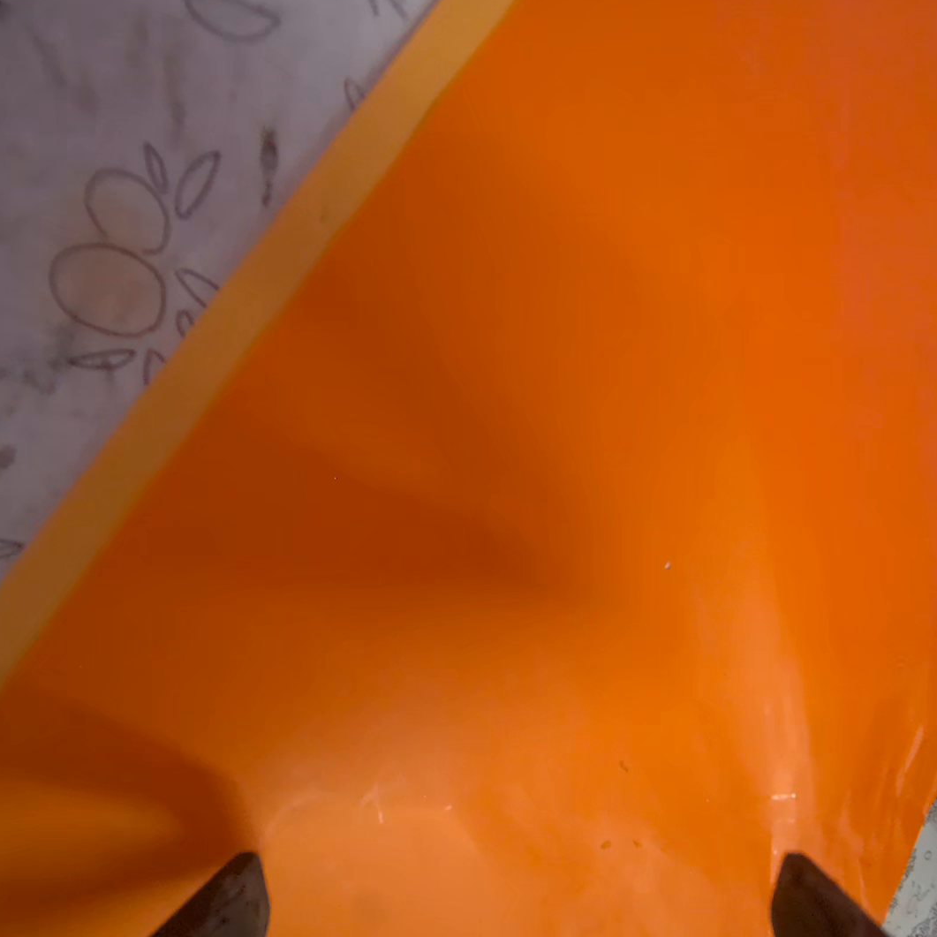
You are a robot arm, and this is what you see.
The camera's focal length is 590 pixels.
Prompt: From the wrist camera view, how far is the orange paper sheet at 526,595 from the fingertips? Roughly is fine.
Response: Approximately 0.05 m

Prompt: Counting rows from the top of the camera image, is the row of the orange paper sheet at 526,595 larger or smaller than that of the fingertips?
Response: Smaller

